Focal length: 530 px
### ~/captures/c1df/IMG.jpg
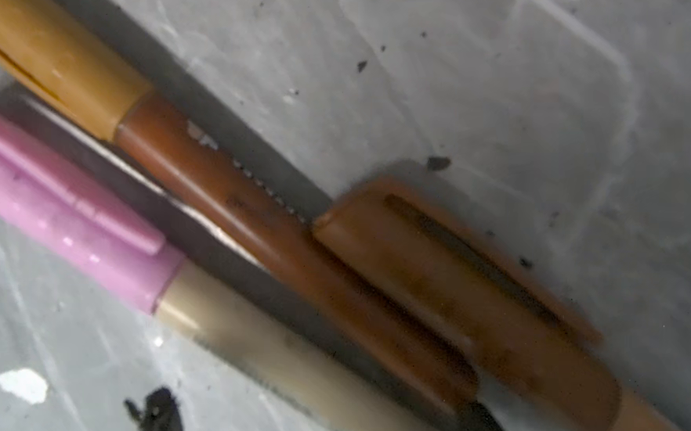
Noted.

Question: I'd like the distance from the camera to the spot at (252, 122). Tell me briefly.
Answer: Somewhere near 10.1 cm.

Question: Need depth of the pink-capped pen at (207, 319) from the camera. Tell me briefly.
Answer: It's about 10.5 cm away.

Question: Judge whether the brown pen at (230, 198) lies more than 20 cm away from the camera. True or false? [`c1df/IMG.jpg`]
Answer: False.

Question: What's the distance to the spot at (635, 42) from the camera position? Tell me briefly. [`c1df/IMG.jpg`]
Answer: Roughly 8.8 cm.

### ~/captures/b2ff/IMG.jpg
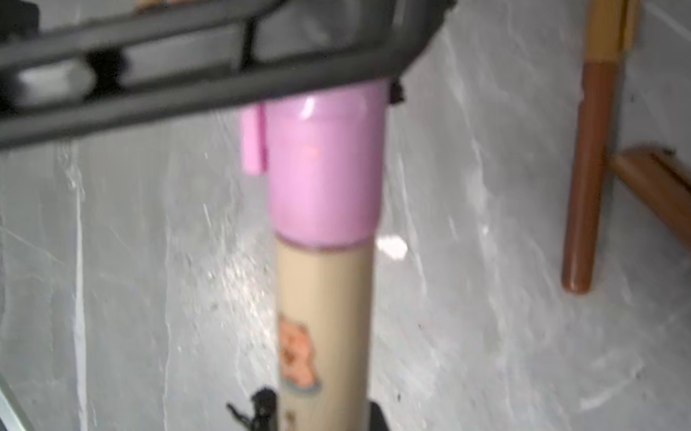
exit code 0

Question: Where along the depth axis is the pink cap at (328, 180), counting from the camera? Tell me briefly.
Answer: Somewhere near 5.7 cm.

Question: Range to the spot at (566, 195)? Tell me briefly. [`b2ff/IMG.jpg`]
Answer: It's about 20.9 cm away.

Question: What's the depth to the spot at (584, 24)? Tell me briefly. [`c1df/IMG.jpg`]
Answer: Depth: 8.8 cm.

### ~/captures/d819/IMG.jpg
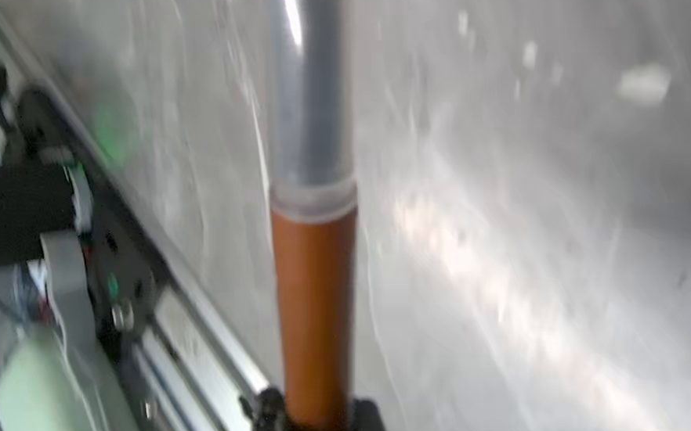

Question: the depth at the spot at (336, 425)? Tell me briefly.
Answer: It's roughly 8.9 cm from the lens.

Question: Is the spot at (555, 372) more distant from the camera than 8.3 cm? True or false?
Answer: True.

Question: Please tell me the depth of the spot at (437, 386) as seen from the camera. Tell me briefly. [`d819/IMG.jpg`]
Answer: 21.8 cm or so.

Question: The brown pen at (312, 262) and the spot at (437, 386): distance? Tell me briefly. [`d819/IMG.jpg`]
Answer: The distance is about 16.0 cm.

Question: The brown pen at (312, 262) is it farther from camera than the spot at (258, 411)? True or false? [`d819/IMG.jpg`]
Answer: False.

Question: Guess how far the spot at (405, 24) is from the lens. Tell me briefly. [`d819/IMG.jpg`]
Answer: About 20.5 cm.

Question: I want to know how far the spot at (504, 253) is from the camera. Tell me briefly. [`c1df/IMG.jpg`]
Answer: 10.1 cm, roughly.

